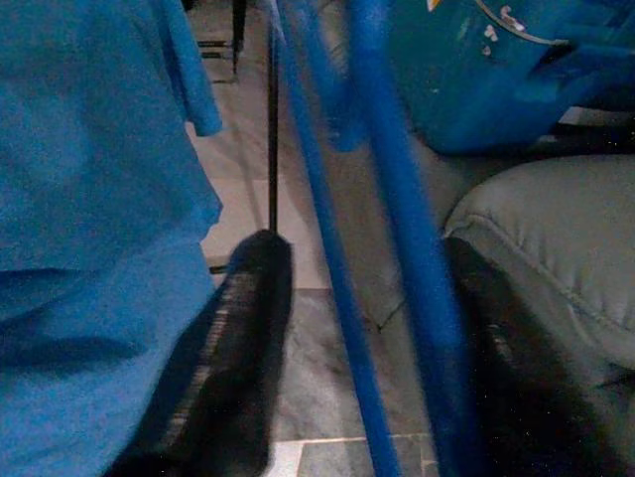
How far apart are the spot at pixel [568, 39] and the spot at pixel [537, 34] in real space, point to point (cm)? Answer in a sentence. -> The 3D distance between the spot at pixel [568, 39] and the spot at pixel [537, 34] comes to 3.3 centimetres.
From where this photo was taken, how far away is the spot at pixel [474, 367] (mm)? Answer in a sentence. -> The range from the camera to the spot at pixel [474, 367] is 62 millimetres.
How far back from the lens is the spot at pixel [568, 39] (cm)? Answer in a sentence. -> Seen from the camera, the spot at pixel [568, 39] lies at a depth of 38.4 centimetres.
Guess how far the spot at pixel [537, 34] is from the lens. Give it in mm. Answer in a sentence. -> The z-distance from the camera to the spot at pixel [537, 34] is 378 millimetres.
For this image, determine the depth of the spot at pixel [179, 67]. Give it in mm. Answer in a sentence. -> From the lens, the spot at pixel [179, 67] is about 289 millimetres away.
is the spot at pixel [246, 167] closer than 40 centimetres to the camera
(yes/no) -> no
